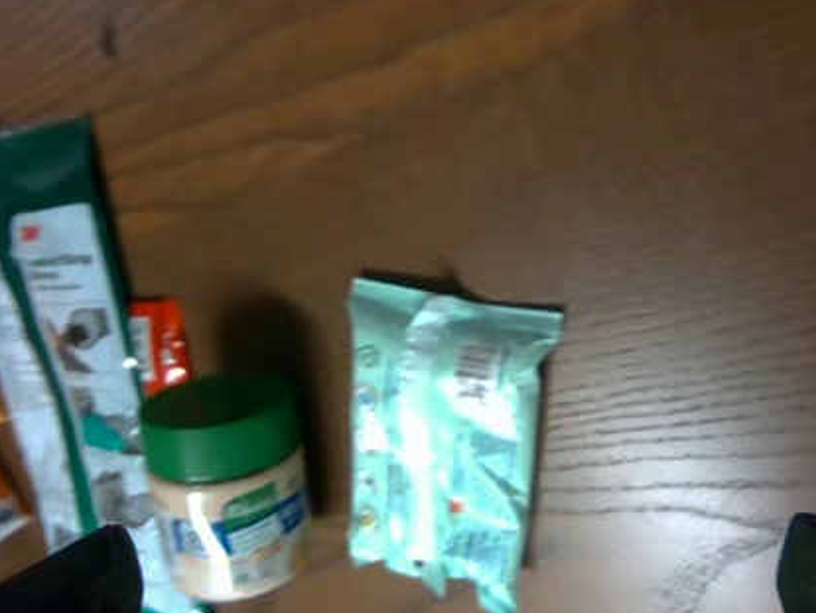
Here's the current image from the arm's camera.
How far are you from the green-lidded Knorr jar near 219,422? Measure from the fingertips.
Distance is 18.1cm.

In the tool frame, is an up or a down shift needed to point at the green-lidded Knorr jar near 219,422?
The gripper should go down.

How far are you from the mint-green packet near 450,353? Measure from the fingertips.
Distance is 14.6cm.

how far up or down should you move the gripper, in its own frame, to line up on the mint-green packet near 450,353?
It's 3.1cm down in the gripper's frame.

